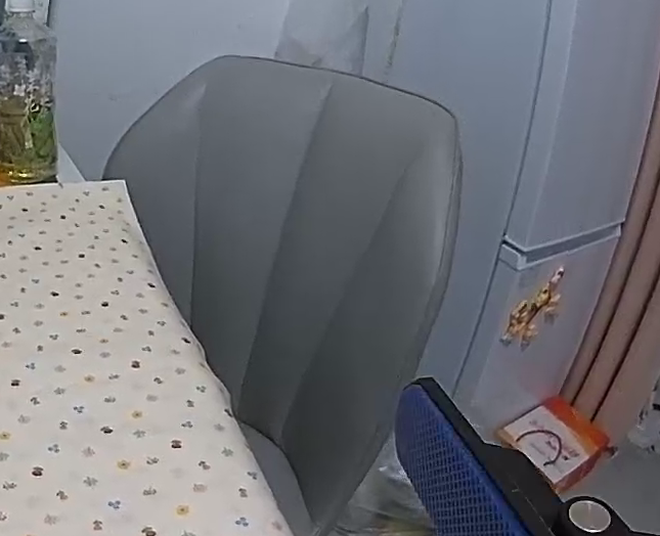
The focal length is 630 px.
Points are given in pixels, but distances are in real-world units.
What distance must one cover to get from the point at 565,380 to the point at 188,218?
1190 millimetres

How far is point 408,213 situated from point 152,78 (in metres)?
0.739

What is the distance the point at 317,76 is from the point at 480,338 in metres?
0.684

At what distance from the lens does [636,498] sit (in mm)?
1427

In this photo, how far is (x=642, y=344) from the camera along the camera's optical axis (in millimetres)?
1401

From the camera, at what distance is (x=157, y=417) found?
40.8 centimetres

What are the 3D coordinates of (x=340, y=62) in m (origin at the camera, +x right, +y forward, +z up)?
(0.036, 1.335, 0.442)

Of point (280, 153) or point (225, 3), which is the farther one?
point (225, 3)

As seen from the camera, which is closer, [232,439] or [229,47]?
[232,439]

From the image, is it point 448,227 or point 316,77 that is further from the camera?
point 316,77

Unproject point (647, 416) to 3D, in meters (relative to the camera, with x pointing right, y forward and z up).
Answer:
(1.007, 1.734, -0.458)

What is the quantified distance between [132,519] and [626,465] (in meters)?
1.578

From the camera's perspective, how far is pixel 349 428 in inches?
27.37

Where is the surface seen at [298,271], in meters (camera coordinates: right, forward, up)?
(-0.039, 0.781, -0.004)

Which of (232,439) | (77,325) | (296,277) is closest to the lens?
(232,439)

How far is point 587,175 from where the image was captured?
1.181 meters

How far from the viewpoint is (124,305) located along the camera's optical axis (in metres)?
0.516

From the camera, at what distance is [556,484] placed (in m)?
1.318

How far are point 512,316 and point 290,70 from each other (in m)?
0.690

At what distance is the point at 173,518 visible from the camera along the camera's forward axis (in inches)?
13.28

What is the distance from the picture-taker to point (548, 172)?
107.7cm

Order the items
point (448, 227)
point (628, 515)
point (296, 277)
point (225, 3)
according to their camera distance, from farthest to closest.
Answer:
point (628, 515), point (225, 3), point (296, 277), point (448, 227)

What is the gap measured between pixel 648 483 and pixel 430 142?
1.324 meters
